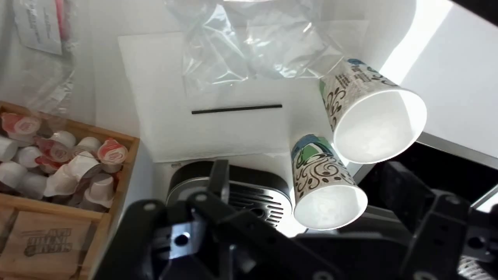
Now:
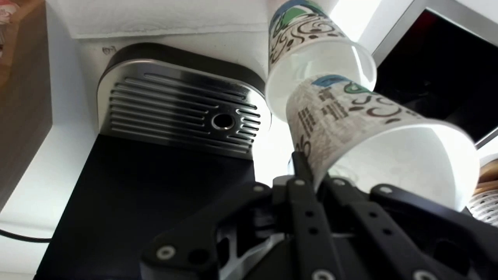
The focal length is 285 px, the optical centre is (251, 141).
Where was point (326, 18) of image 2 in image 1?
[332, 157]
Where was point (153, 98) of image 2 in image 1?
hidden
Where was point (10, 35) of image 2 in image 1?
[124, 173]
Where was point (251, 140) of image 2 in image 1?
[275, 225]
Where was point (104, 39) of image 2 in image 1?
[175, 161]
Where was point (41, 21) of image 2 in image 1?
[136, 154]
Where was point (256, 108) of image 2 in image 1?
[280, 204]
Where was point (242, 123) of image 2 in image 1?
[270, 213]
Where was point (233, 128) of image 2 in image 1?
[263, 217]
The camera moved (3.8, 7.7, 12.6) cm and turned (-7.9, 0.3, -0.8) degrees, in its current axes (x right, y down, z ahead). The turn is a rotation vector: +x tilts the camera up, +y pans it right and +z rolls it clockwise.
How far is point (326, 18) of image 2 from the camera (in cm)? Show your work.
In image 1: (332, 157)
Lens distortion: small
Without the rotation = (332, 157) rotated by (7.9, -0.3, 0.8) degrees = (331, 119)
Disparity in y = 119 − 18 = 101 px
Pixels from centre = 119 − 141 = -22 px
Depth = (focal length × move down − pixels from centre × move ahead) ÷ disparity = (285 × 7.7 − (-22) × 12.6) ÷ 101 = (2194.5 − (-277.2)) ÷ 101 = 2471.7 ÷ 101 = 24.5 cm
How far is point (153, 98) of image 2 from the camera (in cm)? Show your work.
In image 1: hidden, so can't triangulate
Depth by eye ≈ 31.5 cm
